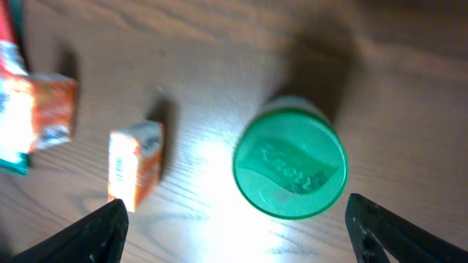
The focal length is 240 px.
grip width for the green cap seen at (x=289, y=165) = 6 cm
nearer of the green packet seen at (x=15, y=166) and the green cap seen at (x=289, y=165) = the green cap
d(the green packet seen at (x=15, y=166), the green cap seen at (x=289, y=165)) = 35 cm
